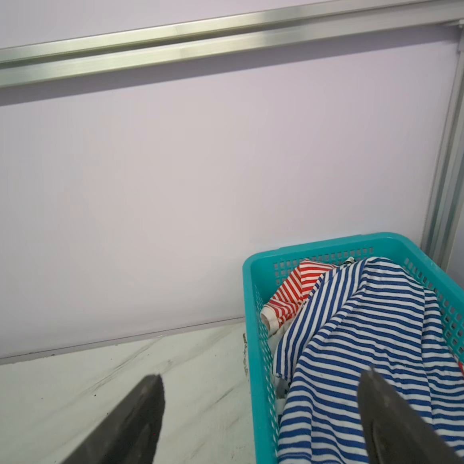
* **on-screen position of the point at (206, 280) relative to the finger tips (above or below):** Above
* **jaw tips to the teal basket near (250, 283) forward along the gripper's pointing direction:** 25.5 centimeters
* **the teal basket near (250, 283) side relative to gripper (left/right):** Left
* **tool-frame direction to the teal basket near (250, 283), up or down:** Down
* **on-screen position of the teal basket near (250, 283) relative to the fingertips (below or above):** Above
